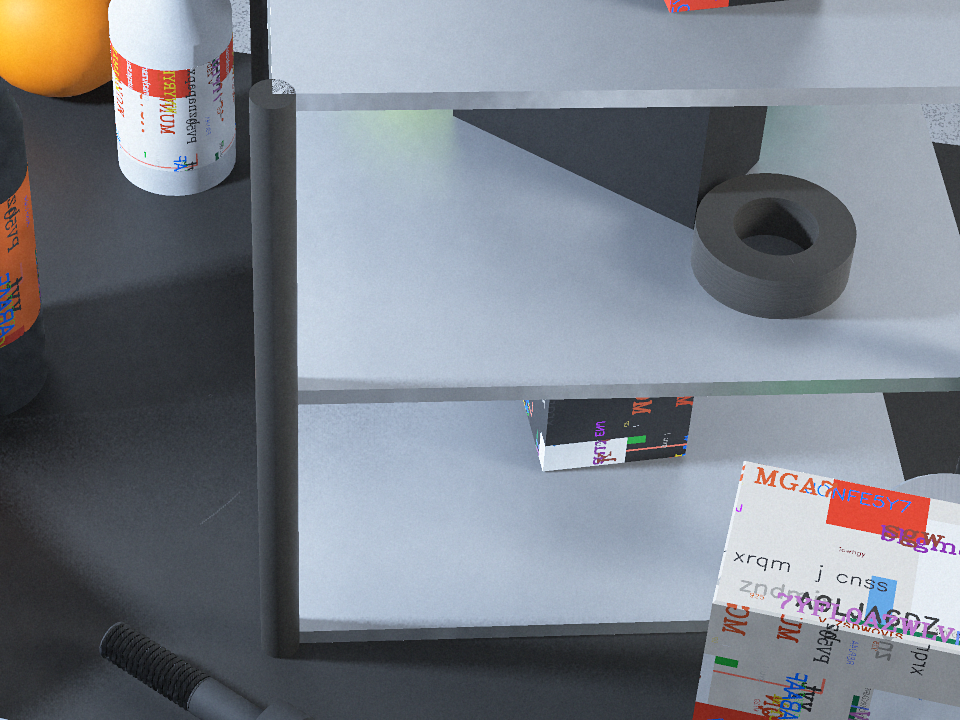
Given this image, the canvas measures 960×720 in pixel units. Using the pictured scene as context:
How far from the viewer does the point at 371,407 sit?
1.106 m

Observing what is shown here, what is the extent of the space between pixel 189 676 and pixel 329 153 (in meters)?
0.208

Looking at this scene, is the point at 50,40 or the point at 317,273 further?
the point at 50,40

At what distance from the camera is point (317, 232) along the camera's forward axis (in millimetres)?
982

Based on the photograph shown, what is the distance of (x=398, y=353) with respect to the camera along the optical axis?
0.938 m

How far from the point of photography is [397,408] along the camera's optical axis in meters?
1.106

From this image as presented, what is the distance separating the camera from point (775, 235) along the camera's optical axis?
0.992 meters

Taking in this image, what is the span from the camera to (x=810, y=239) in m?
0.980

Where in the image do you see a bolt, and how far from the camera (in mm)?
(184,680), 981 mm

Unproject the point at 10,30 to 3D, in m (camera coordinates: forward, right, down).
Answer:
(1.202, -0.217, -0.152)

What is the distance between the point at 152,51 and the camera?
1.146m

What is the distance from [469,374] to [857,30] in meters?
0.186

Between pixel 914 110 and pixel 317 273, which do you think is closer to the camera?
pixel 317 273

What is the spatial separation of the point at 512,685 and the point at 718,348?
0.540 ft

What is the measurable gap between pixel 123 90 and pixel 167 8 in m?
0.052

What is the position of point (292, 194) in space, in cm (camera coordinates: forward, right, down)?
(85.1, -6.1, -5.4)

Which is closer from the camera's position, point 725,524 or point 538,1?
point 538,1

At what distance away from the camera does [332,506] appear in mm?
1066
